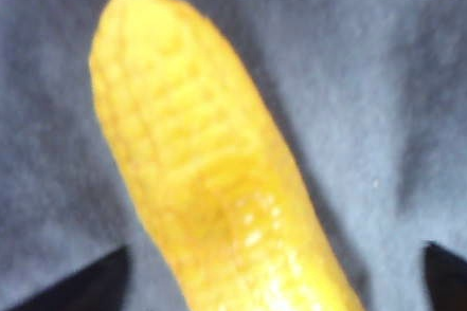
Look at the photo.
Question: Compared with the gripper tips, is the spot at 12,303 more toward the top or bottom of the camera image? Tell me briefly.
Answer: The spot at 12,303 is nearer the bottom of the camera image than the gripper tips.

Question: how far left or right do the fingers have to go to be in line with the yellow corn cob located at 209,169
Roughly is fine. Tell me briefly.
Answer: About 14 millimeters left, I think.

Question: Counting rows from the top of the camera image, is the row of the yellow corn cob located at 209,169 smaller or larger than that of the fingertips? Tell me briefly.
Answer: The row number is smaller for the yellow corn cob located at 209,169.

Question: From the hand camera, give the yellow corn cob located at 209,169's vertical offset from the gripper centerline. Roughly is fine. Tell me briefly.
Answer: 35 millimeters up relative to the gripper axis.

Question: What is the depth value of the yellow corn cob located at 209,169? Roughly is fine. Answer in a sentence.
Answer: The depth is 101 millimeters.

